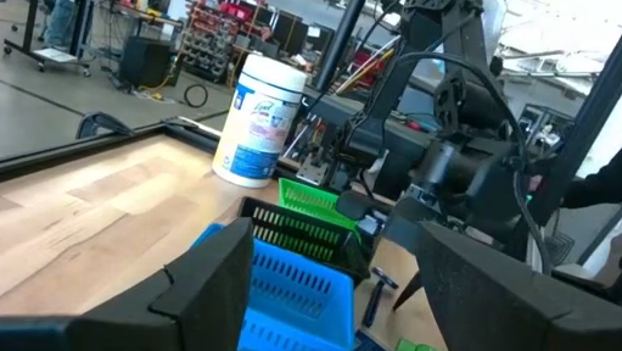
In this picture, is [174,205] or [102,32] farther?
[102,32]

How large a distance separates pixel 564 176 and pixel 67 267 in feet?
2.66

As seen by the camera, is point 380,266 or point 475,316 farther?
point 380,266

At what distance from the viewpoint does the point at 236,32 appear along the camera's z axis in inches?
177.07

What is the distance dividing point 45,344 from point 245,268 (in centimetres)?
6.0

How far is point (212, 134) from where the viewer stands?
0.84 meters

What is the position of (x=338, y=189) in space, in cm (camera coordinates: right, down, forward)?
(5.4, 2.7, 78.0)

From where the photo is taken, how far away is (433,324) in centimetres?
49.7

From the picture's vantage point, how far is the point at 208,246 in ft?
0.28

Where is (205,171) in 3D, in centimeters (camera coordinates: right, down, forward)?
(-18.9, -0.8, 69.8)

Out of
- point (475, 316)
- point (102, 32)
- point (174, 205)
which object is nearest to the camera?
point (475, 316)

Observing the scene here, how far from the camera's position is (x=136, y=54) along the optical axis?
3.81 m

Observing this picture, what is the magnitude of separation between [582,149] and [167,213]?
0.73m

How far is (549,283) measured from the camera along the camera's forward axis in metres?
0.07

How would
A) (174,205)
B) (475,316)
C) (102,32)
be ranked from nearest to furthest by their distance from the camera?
(475,316)
(174,205)
(102,32)

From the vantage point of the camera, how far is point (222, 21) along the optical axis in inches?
176.42

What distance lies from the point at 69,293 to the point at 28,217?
0.13 meters

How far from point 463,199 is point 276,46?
435.6 centimetres

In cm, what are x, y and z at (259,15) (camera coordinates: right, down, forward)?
(-58.9, -183.3, 444.9)

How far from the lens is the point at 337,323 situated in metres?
0.36

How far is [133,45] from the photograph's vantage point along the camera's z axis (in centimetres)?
379.6

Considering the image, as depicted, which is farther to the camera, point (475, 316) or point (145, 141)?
point (145, 141)

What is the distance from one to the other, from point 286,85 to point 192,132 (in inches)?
10.47
